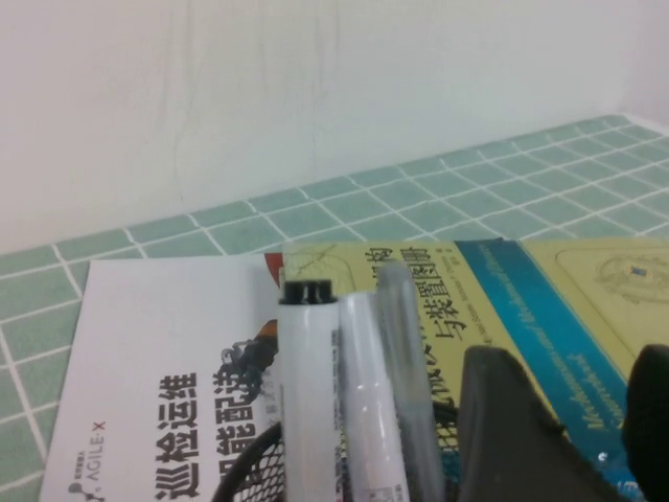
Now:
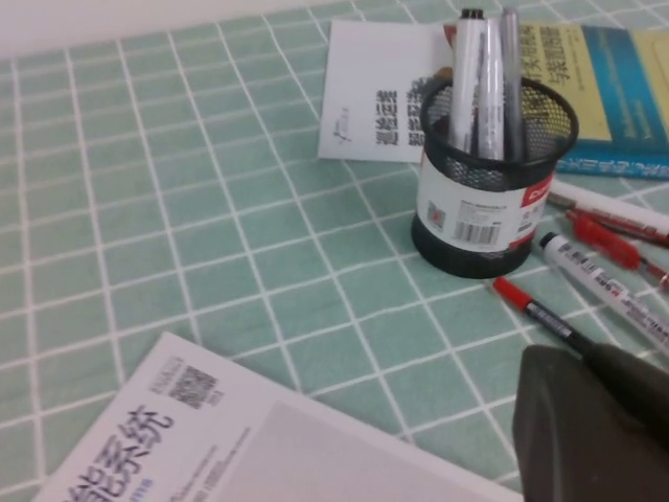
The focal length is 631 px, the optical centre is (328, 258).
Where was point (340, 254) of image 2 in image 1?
out of view
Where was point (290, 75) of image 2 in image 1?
[4, 367]
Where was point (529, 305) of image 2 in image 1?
out of view
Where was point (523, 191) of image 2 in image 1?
out of view
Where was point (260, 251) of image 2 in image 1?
out of view
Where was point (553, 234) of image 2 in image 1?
out of view
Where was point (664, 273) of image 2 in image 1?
out of view
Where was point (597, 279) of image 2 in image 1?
out of view
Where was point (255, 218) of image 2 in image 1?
out of view
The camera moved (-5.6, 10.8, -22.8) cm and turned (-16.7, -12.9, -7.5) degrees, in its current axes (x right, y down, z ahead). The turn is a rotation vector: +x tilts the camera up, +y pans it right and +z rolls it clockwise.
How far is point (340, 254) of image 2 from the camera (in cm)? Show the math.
Match in image 1: out of view, so can't triangulate
Depth ≈ 44.7 cm
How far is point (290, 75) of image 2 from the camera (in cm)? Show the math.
Match in image 1: (4, 367)
Lens distortion: small
Without the rotation = (4, 367) rotated by (16.7, 12.9, 7.5) degrees = (169, 149)
Disparity in x = 169 − 290 = -121 px
Pixels from centre = 169 − 328 = -159 px
Depth = (focal length × move right − pixels from centre × move ahead) / disparity = (631 × (-5.6) − (-159) × (-22.8)) / (-121) = (-3533.6 − 3625.2) / (-121) = -7158.8 / (-121) = 59.2 cm
